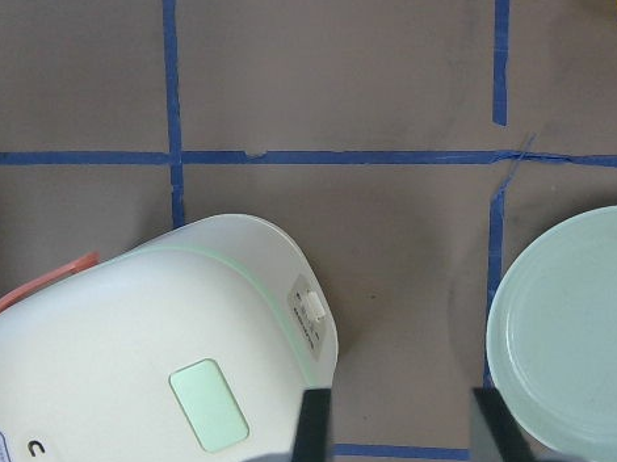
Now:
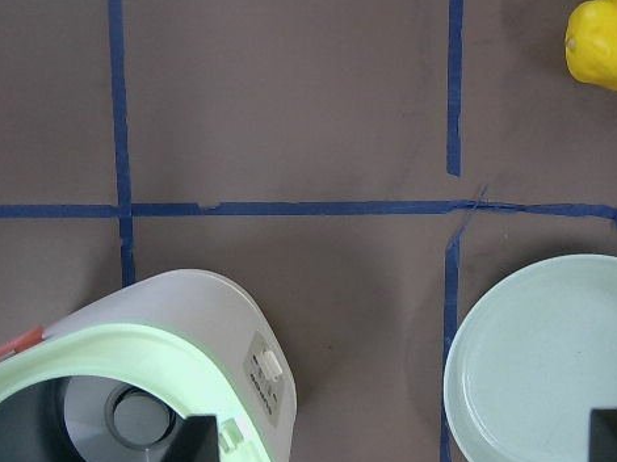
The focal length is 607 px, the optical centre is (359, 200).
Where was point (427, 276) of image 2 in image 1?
[471, 227]
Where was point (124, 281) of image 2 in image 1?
[174, 225]
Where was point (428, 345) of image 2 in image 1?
[471, 298]
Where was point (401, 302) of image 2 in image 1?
[444, 253]
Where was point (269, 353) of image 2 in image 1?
[313, 294]
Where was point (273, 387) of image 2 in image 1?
[316, 326]
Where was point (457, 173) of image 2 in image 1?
[503, 123]
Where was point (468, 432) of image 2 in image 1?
[511, 387]
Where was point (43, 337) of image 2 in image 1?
[99, 262]
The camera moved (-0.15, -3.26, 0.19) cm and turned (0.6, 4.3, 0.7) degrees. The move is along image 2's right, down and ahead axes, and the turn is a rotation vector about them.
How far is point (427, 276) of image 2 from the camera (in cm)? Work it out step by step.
Same point in image 1: (471, 227)
Lens distortion: small
Without the rotation = (471, 227) rotated by (-0.6, -4.3, -0.7) degrees = (425, 232)
Disparity in y = 232 - 276 = -44 px
Pixels from centre = 232 - 200 = 32 px
Depth = (focal length × move down - pixels from centre × move ahead) / disparity = (607 × (-3.26) - 32 × 0.19) / (-44) = (-1978.82 - 6.08) / (-44) = -1984.9 / (-44) = 45.1 cm
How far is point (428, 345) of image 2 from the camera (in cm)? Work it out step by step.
Same point in image 1: (471, 298)
Lens distortion: small
Without the rotation = (471, 298) rotated by (-0.6, -4.3, -0.7) degrees = (426, 302)
Disparity in y = 302 - 345 = -43 px
Pixels from centre = 302 - 200 = 102 px
Depth = (focal length × move down - pixels from centre × move ahead) / disparity = (607 × (-3.26) - 102 × 0.19) / (-43) = (-1978.82 - 19.38) / (-43) = -1998.2 / (-43) = 46.5 cm
